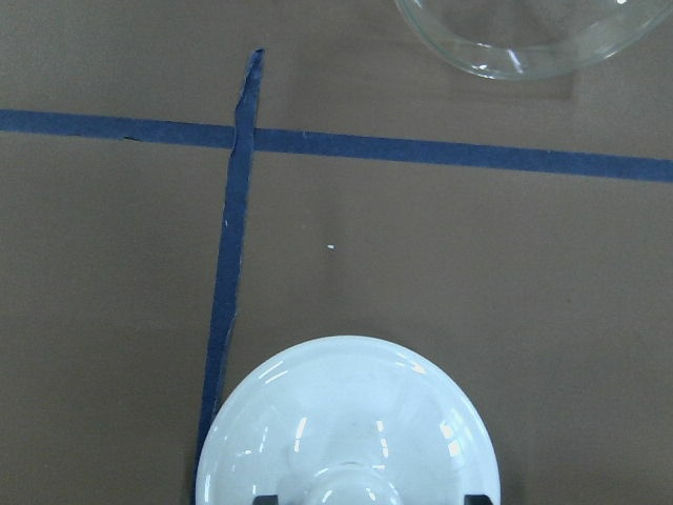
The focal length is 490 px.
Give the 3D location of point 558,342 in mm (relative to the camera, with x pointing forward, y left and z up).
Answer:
(192, -87, -34)

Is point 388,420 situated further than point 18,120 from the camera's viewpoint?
No

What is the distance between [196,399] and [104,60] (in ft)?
0.482

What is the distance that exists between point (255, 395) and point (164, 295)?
0.055 m

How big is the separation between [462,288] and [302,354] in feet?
0.224

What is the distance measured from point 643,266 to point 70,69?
0.251m

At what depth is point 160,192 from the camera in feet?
0.656

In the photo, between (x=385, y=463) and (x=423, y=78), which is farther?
(x=423, y=78)

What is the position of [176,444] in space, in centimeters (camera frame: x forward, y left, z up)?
(18.7, 6.2, -7.2)

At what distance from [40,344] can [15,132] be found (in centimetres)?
8.9

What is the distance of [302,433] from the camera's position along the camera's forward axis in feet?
0.591

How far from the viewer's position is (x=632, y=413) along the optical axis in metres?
0.189

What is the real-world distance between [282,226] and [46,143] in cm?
10.5

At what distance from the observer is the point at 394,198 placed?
200 mm

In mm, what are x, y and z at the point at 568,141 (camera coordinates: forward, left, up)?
(202, -96, 47)

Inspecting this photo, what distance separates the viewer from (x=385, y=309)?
19.4cm

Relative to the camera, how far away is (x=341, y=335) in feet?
0.631

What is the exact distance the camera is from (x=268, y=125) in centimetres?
20.3

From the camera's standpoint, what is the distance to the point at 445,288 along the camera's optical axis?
195 mm

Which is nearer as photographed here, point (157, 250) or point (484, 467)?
point (484, 467)

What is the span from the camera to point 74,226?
0.198 m
